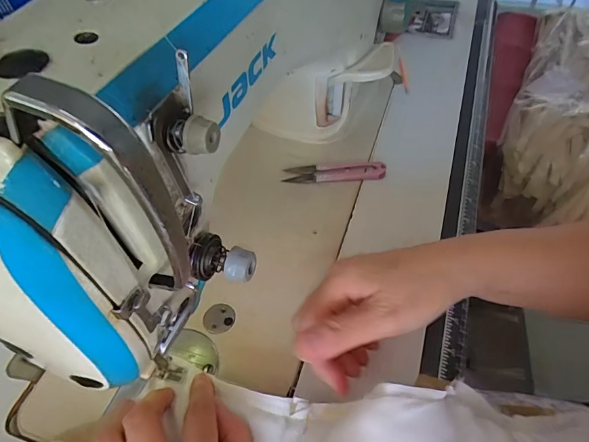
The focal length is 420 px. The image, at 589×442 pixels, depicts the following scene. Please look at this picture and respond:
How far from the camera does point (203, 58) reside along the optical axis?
0.188 m

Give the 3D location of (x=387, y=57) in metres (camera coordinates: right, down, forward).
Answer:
(0.085, -0.150, 0.376)

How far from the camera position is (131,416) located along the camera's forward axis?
24.0 cm

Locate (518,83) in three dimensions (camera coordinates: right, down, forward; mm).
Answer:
(438, -269, 788)

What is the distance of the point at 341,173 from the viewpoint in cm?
40.5

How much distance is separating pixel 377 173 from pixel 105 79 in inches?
11.35

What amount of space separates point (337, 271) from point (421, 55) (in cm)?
40.8

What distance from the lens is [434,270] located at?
24.7 centimetres

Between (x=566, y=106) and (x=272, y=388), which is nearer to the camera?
(x=272, y=388)

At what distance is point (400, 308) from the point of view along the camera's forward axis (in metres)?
0.235

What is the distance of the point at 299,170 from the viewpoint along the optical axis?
418 millimetres

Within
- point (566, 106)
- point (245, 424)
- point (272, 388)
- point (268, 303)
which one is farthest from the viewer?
point (566, 106)

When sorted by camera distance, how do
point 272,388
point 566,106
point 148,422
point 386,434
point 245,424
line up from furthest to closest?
point 566,106 > point 272,388 > point 245,424 > point 148,422 > point 386,434

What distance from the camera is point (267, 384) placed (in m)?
0.306

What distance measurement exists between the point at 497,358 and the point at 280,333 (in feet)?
1.215

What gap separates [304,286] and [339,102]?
7.35 inches

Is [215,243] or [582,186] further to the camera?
[582,186]

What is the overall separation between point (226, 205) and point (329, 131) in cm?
13.7

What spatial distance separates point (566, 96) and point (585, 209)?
0.213 metres

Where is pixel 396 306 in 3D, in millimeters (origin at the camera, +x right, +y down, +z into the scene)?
(59, 49, 234)

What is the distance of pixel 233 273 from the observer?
8.20 inches

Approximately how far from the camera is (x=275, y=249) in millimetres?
366

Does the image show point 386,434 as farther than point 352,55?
No
